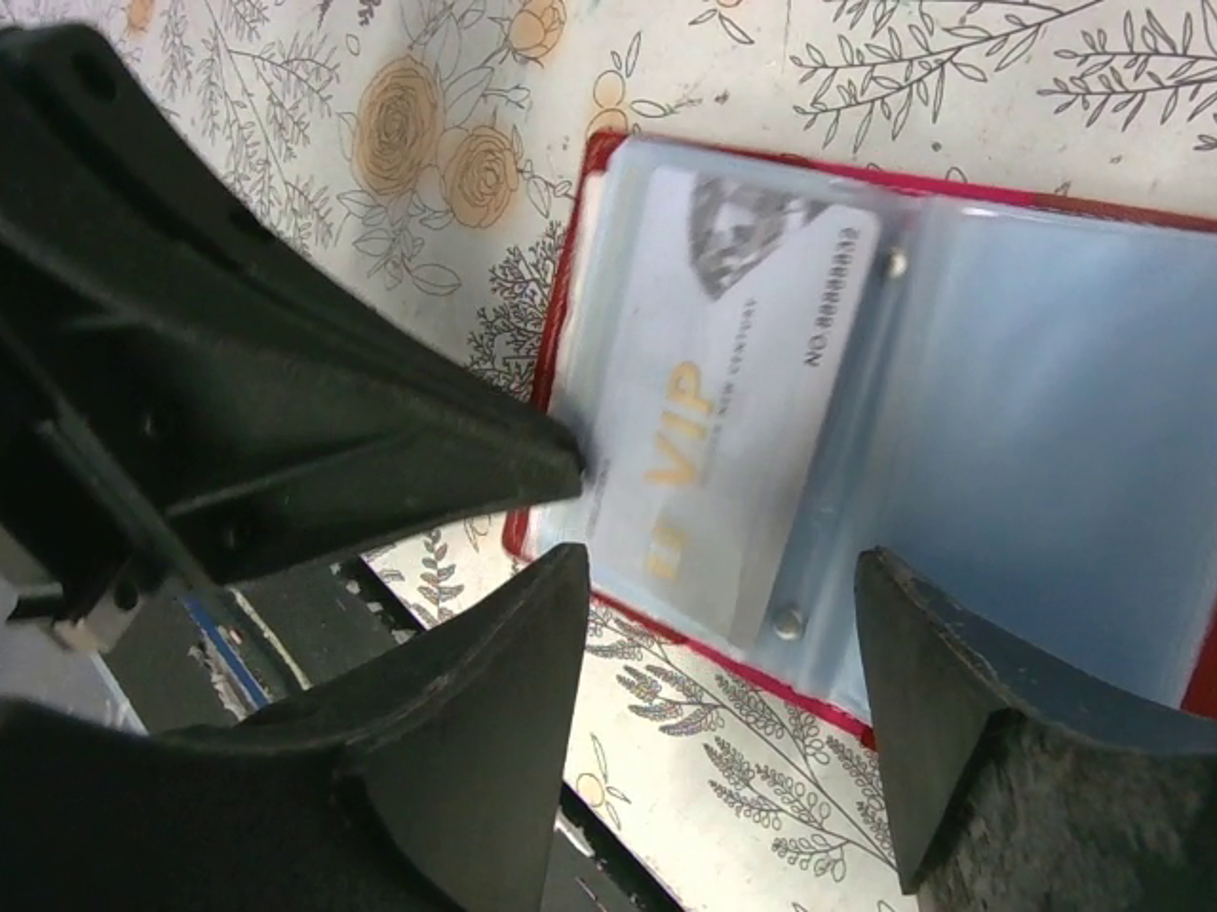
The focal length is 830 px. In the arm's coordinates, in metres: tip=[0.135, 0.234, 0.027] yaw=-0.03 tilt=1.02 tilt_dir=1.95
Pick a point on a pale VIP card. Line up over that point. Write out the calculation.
Pale VIP card: at (753, 257)
Going straight down, the gripper lands at: (755, 561)
Error right in the picture ~ 0.002 m
Error up in the picture ~ 0.058 m
Picture right, in the arm's axes = (cos(yaw), sin(yaw)) = (cos(-0.03), sin(-0.03)) = (1.000, -0.030)
Picture up, in the arm's axes = (-sin(yaw), cos(yaw)) = (0.030, 1.000)
Move = error right * picture right + error up * picture up = 0.002 * (1.000, -0.030) + 0.058 * (0.030, 1.000) = (0.004, 0.058) m
Target = tip + move = (0.135, 0.234) + (0.004, 0.058) = (0.139, 0.292) m
Distance to move = sqrt(0.004**2 + 0.058**2) = 0.058 m
Lined up before moving (within 0.02 m)? 0.058 >= 0.02, so no
